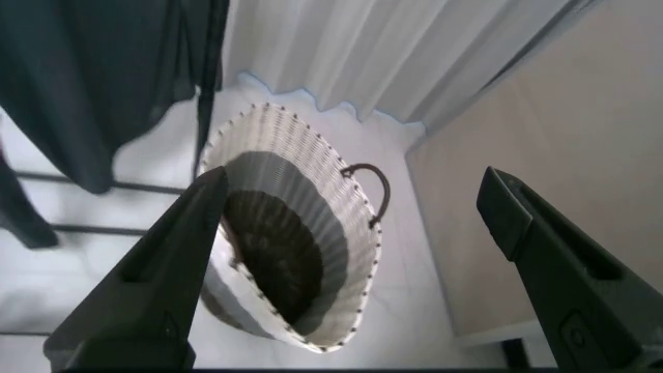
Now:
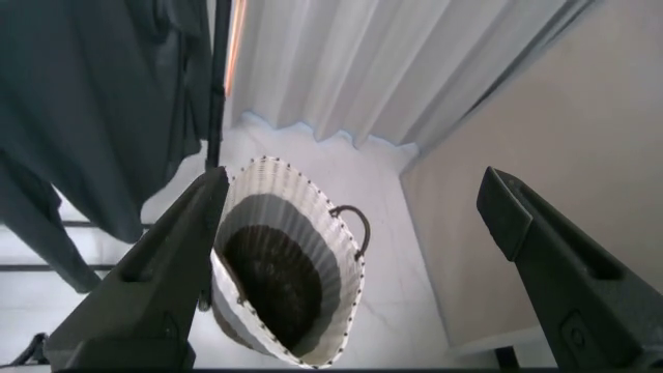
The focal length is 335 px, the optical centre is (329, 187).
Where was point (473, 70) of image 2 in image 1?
[494, 41]
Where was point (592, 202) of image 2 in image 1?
[634, 178]
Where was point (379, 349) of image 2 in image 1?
[380, 337]
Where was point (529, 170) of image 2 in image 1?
[557, 145]
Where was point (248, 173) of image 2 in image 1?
[247, 122]
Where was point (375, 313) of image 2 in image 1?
[377, 298]
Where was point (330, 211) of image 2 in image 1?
[342, 171]
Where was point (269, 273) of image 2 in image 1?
[262, 247]
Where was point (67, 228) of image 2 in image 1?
[24, 180]
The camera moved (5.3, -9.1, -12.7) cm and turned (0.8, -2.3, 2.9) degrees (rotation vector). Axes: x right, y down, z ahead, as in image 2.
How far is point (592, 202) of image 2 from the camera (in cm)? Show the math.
Same point in image 1: (634, 178)
Lens distortion: small
Without the rotation = (634, 178) rotated by (-0.8, 2.3, -2.9) degrees = (659, 166)
Disparity in x = 659 − 592 = 67 px
Pixels from centre = 659 − 329 = 330 px
Depth = (focal length × move right − pixels from centre × move ahead) / disparity = (335 × 5.3 − 330 × (-12.7)) / 67 = (1775.5 − (-4191)) / 67 = 5966.5 / 67 = 89.1 cm
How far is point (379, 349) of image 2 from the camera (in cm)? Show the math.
Same point in image 1: (380, 337)
Lens distortion: small
Without the rotation = (380, 337) rotated by (-0.8, 2.3, -2.9) degrees = (402, 341)
Disparity in x = 402 − 379 = 23 px
Pixels from centre = 402 − 329 = 73 px
Depth = (focal length × move right − pixels from centre × move ahead) / disparity = (335 × 5.3 − 73 × (-12.7)) / 23 = (1775.5 − (-927.1)) / 23 = 2702.6 / 23 = 117.5 cm
